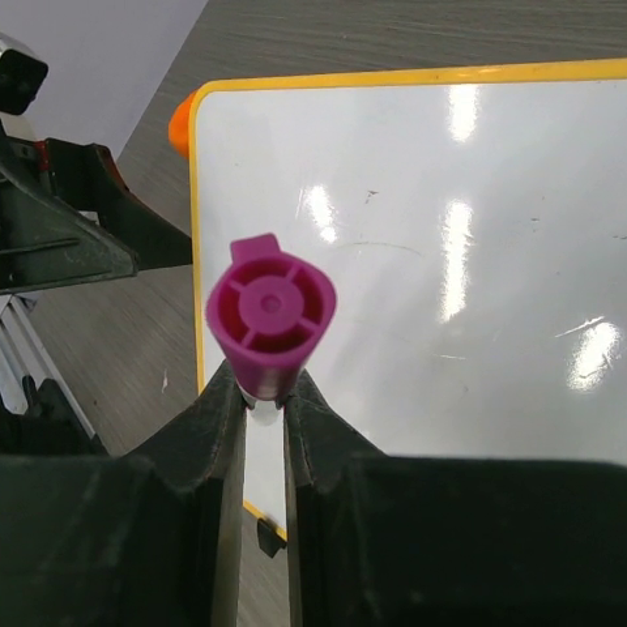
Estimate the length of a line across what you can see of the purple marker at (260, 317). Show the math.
Actual size: about 1.6 cm
Opposite edges: (213, 290), (313, 349)
Size in the image = sqrt((313 - 213)^2 + (349 - 290)^2) = 116 px
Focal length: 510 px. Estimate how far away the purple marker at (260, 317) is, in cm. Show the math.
Distance from the camera = focal length * actual size / size in the image = 510 * 1.6 / 116 = 7.0 cm
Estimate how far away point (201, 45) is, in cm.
64.2
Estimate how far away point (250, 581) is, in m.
0.374
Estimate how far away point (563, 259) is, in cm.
18.3
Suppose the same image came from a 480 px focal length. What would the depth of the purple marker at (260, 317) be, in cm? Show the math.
Distance from the camera = focal length * actual size / size in the image = 480 * 1.6 / 116 = 6.6 cm
